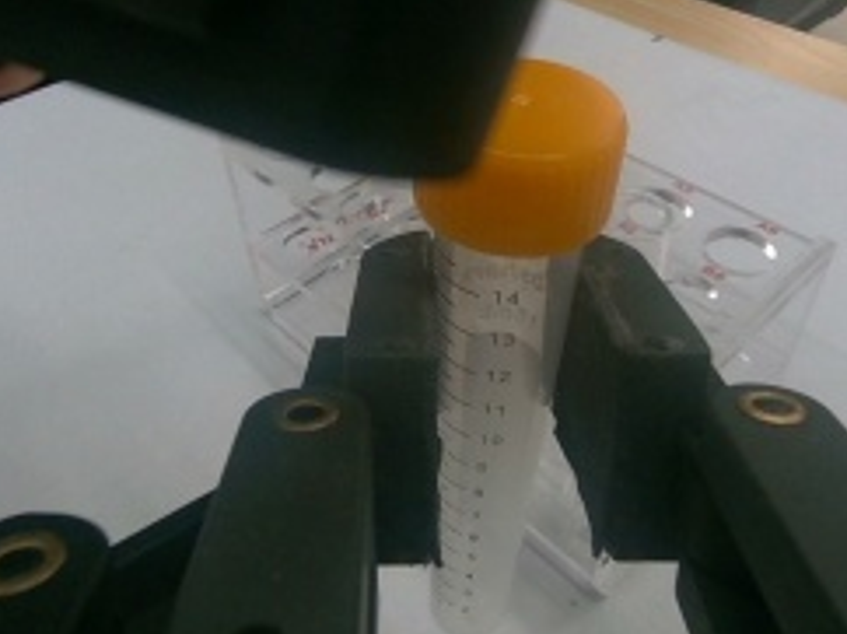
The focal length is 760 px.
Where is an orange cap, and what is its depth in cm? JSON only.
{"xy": [526, 208], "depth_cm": 6.6}
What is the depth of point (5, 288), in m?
0.29
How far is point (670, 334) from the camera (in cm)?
7.5
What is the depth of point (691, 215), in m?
0.20
